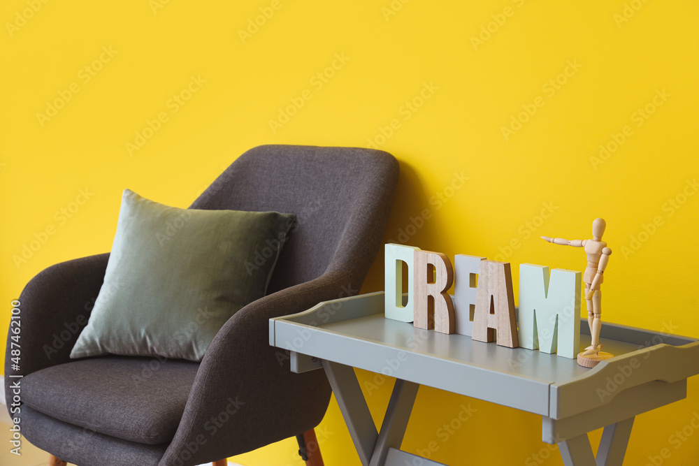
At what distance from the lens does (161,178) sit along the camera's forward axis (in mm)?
2512

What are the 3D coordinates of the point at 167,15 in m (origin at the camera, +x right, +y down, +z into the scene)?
(-0.64, -0.76, 2.43)

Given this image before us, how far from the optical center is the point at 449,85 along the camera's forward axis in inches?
70.4

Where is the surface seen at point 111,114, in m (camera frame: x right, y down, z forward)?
(-0.91, -0.45, 2.66)

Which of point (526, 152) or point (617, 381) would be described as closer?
point (617, 381)

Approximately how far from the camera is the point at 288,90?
2.13m

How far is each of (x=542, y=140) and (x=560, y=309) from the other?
567mm

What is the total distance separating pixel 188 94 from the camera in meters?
2.40

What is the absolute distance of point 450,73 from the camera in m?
1.78

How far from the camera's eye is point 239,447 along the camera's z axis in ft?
4.99

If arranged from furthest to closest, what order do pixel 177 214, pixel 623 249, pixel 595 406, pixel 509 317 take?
pixel 177 214, pixel 623 249, pixel 509 317, pixel 595 406

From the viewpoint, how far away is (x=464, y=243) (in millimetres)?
1811

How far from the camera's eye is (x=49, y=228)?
2924 mm

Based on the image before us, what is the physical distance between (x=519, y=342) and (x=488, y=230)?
52cm

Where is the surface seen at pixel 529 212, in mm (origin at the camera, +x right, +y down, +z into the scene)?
(434, -51, 1677)

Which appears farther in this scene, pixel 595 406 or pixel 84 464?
pixel 84 464

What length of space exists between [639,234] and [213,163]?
54.9 inches

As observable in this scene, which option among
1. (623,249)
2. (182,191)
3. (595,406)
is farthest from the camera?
(182,191)

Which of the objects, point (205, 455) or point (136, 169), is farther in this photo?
point (136, 169)

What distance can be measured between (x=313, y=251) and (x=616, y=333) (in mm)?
851

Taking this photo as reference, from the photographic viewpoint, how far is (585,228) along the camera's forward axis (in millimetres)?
1591

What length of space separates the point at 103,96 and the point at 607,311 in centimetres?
201

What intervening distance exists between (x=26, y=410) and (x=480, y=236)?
122 centimetres
